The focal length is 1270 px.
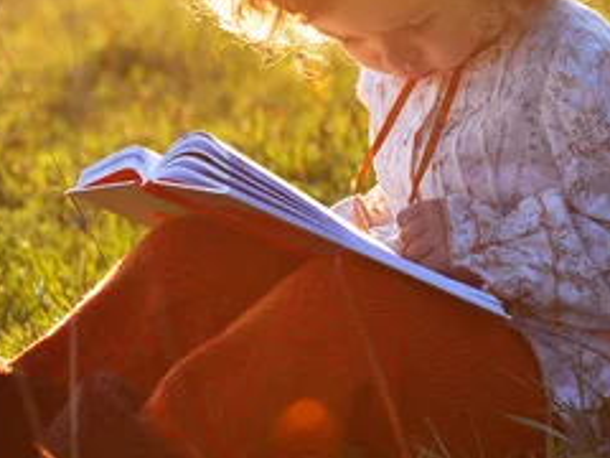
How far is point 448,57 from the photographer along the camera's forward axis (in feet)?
7.38

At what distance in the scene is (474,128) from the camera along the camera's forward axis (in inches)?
87.9

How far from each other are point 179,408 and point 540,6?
0.95 meters

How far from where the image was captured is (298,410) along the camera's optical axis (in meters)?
1.90

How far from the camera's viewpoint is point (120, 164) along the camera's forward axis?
2019 mm

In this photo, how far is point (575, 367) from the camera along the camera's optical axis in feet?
6.91

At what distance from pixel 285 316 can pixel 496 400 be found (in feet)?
1.23

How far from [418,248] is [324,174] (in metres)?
1.72

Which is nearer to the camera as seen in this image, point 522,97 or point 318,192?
point 522,97

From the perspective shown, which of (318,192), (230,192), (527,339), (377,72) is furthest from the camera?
(318,192)

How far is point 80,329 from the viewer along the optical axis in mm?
2181

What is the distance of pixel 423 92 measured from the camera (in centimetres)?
240

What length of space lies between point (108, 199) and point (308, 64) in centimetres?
150

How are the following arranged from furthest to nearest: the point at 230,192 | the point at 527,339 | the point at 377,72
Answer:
the point at 377,72 > the point at 527,339 > the point at 230,192

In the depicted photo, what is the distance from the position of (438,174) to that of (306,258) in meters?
0.32

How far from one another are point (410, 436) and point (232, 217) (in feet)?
1.55

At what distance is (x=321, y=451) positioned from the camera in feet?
6.63

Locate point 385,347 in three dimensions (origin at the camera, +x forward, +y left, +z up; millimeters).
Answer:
(1931, -121, -179)

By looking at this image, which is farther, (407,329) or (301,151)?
(301,151)

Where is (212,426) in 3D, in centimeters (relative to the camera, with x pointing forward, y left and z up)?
(188, 14, -29)

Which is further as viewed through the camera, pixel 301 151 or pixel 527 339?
pixel 301 151

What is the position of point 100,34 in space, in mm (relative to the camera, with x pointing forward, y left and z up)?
(5925, 964, 916)

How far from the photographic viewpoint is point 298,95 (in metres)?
4.81
